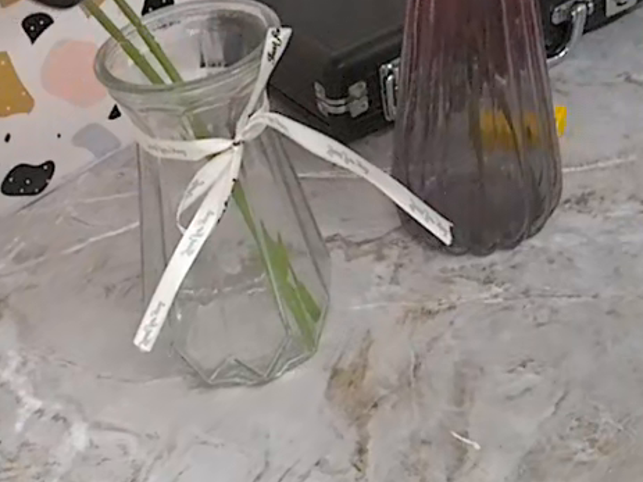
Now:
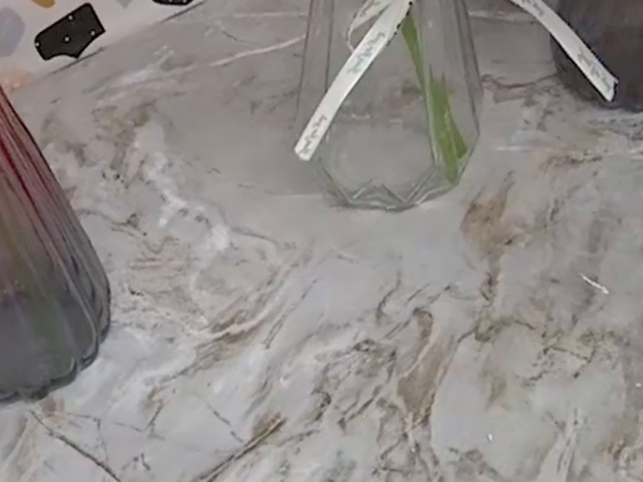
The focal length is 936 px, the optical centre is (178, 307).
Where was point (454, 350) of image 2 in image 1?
out of view
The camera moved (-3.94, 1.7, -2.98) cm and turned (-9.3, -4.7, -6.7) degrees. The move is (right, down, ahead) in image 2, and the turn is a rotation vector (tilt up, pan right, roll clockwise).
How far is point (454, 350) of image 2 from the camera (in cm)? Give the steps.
Same point in image 1: out of view, so can't triangulate
Depth by eye ≈ 47.4 cm
